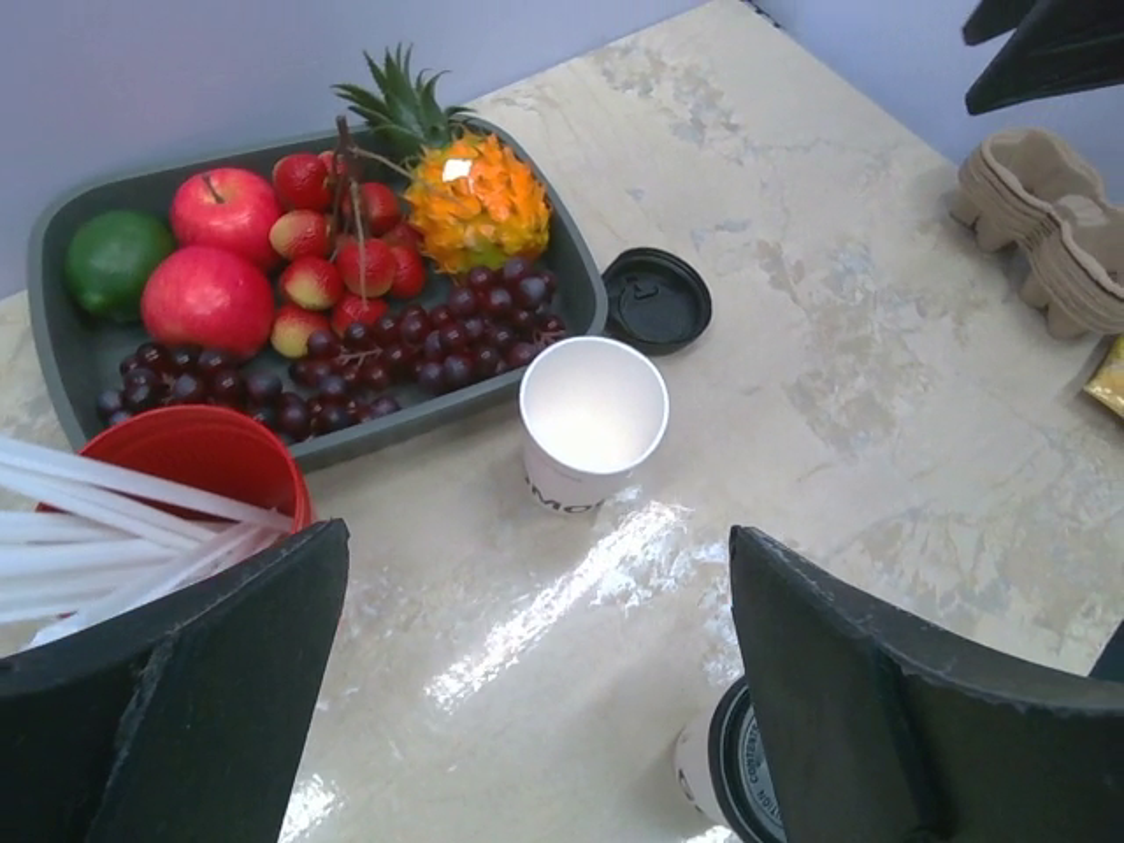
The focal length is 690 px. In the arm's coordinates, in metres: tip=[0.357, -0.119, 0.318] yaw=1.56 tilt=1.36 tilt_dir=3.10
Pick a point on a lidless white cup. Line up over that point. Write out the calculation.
Lidless white cup: pixel (590, 394)
Where the gripper would land: (493, 714)
Gap right in the image ~ 0.048 m
Gap up in the image ~ 0.173 m
Image right, in the arm's axes = (cos(yaw), sin(yaw)) = (cos(1.56), sin(1.56)) = (0.011, 1.000)
Image up, in the arm's axes = (-sin(yaw), cos(yaw)) = (-1.000, 0.011)
Move = gap right * image right + gap up * image up = 0.048 * (0.011, 1.000) + 0.173 * (-1.000, 0.011) = (-0.172, 0.050) m
Goal = tip + move = (0.357, -0.119) + (-0.172, 0.050) = (0.185, -0.069) m
Length of the move = sqrt((-0.172)**2 + 0.050**2) = 0.179 m
Lined up already (within 0.02 m)? 0.179 >= 0.02, so no
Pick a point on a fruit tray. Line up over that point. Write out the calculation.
Fruit tray: pixel (79, 350)
Where the gripper would land: (493, 714)
Gap right in the image ~ -0.280 m
Gap up in the image ~ 0.210 m
Image right, in the arm's axes = (cos(yaw), sin(yaw)) = (cos(1.56), sin(1.56)) = (0.011, 1.000)
Image up, in the arm's axes = (-sin(yaw), cos(yaw)) = (-1.000, 0.011)
Move = gap right * image right + gap up * image up = -0.280 * (0.011, 1.000) + 0.210 * (-1.000, 0.011) = (-0.213, -0.278) m
Goal = tip + move = (0.357, -0.119) + (-0.213, -0.278) = (0.144, -0.397) m
Length of the move = sqrt((-0.213)**2 + (-0.278)**2) = 0.350 m
Lined up already (within 0.02 m)? 0.350 >= 0.02, so no
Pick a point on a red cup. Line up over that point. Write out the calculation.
Red cup: pixel (213, 448)
Where the gripper would land: (493, 714)
Gap right in the image ~ -0.147 m
Gap up in the image ~ 0.105 m
Image right, in the arm's axes = (cos(yaw), sin(yaw)) = (cos(1.56), sin(1.56)) = (0.011, 1.000)
Image up, in the arm's axes = (-sin(yaw), cos(yaw)) = (-1.000, 0.011)
Move = gap right * image right + gap up * image up = -0.147 * (0.011, 1.000) + 0.105 * (-1.000, 0.011) = (-0.107, -0.146) m
Goal = tip + move = (0.357, -0.119) + (-0.107, -0.146) = (0.250, -0.265) m
Length of the move = sqrt((-0.107)**2 + (-0.146)**2) = 0.181 m
Lined up already (within 0.02 m)? 0.181 >= 0.02, so no
